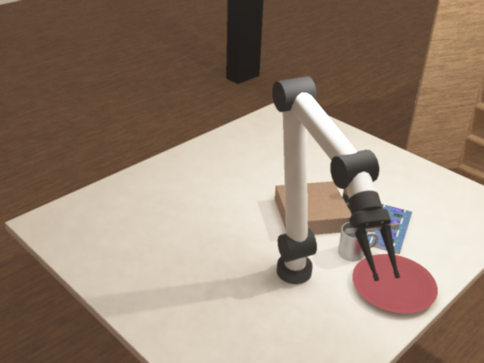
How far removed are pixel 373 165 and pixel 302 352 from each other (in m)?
0.484

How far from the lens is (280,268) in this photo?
5.254ft

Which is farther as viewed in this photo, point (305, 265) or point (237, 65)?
point (237, 65)

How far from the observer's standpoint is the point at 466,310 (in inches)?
93.40

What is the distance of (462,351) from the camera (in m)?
2.200

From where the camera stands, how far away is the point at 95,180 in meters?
3.049

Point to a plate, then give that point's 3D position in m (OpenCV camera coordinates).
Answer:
(395,291), at (0.415, 0.297, 1.584)

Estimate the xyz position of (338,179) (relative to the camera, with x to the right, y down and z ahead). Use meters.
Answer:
(0.215, -0.004, 1.308)

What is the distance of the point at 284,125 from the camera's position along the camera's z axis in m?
1.434

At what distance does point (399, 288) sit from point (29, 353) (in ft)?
4.448

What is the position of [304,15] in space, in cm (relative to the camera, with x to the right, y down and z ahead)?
(56.2, -149.4, 529.1)

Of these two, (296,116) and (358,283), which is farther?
(358,283)

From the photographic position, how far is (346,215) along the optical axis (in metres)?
1.770

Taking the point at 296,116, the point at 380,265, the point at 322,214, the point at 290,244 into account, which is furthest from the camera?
the point at 322,214

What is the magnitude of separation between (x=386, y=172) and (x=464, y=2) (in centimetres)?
109.1

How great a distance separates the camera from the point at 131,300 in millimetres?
1533

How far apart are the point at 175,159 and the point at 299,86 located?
823 millimetres

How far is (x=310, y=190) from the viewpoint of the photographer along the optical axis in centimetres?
187.2
